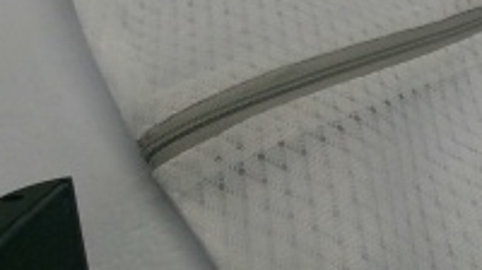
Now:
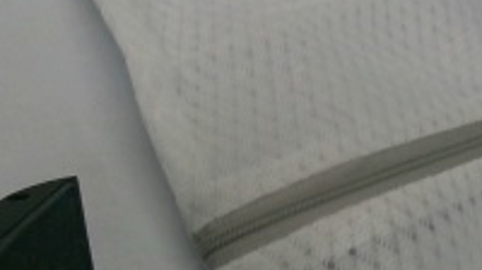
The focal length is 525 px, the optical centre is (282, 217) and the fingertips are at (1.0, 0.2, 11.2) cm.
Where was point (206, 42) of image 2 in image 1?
out of view
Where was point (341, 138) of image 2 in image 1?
[271, 50]
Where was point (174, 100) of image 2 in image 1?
[119, 32]
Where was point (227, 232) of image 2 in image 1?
[166, 134]
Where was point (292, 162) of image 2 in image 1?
[225, 72]
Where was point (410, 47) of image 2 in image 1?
out of view
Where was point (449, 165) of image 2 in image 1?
[378, 67]
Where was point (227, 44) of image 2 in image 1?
out of view
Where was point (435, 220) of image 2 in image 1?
[361, 114]
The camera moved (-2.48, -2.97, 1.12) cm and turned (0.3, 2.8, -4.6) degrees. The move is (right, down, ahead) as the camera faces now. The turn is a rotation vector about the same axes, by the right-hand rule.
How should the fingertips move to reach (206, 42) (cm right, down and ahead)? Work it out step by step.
Match in image 1: out of view, so can't triangulate
Depth: about 17.8 cm
Right of the camera = (x - centre x) * depth / focal length = (206 - 282) * 17.8 / 525 = -2.6 cm
Down from the camera = (y - centre y) * depth / focal length = (42 - 217) * 17.8 / 525 = -5.9 cm
From the fingertips = (right, down, depth) - fingertips = (-2.6, -5.9, 17.8) - (1.0, 0.2, 11.2) = (-3.6, -6.1, 6.6) cm
Is that point where the fingertips would close? no
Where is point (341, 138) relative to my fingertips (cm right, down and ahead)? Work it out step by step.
Match in image 1: (271, 50)
Lens distortion: small
Without the rotation = (271, 50) rotated by (-0.3, -2.8, 4.6) degrees = (259, 51)
Parallax in y = 51 - 138 = -87 px
Pixels from centre = 51 - 217 = -166 px
Depth = (focal length * move down - pixels from centre * move ahead) / parallax = (525 * (-2.97) - (-166) * 1.12) / (-87) = (-1559.25 - (-185.92)) / (-87) = -1373.33 / (-87) = 15.8 cm
Right of the camera = (x - centre x) * depth / focal length = (341 - 282) * 15.8 / 525 = 1.8 cm
Down from the camera = (y - centre y) * depth / focal length = (138 - 217) * 15.8 / 525 = -2.4 cm
From the fingertips = (right, down, depth) - fingertips = (1.8, -2.4, 15.8) - (1.0, 0.2, 11.2) = (0.8, -2.6, 4.6) cm
Is that point where the fingertips would close? no
